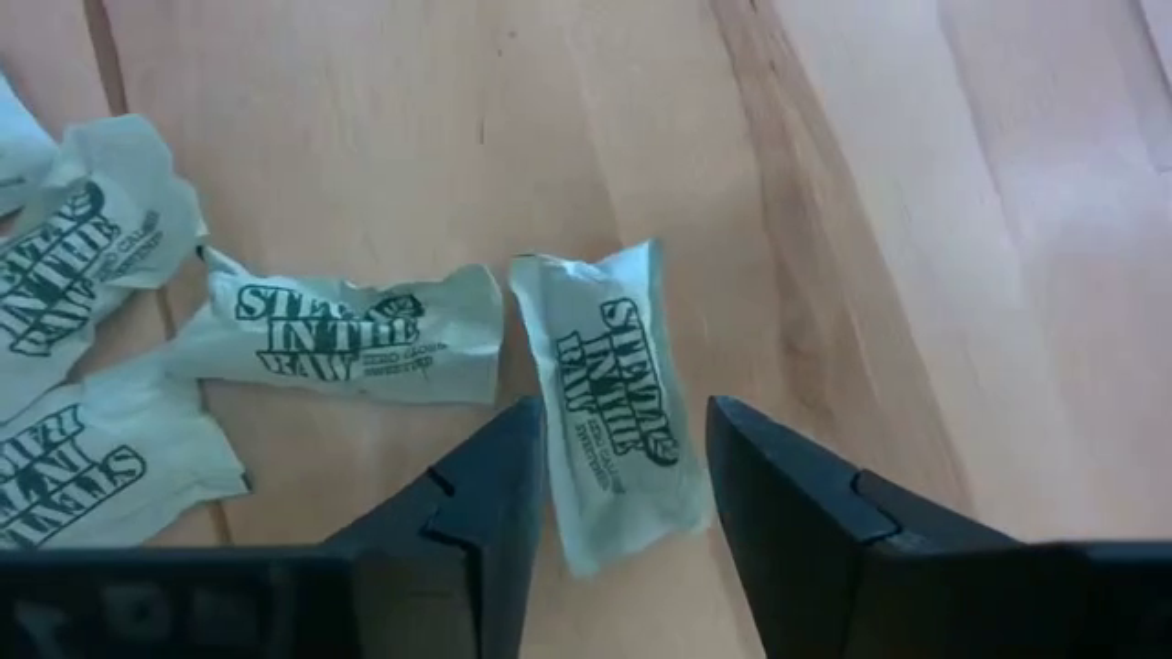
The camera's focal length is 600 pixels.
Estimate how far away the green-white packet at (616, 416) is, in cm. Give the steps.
True span ≈ 5.4 cm
Edges: (586, 264), (642, 547)
Apparent span = sqrt((642 - 586)^2 + (547 - 264)^2) = 288 px
Distance from the camera = focal length * true span / apparent span = 600 * 5.4 / 288 = 11.2 cm
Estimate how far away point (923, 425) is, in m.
0.126
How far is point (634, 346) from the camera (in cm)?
10.9
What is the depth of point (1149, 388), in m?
0.134
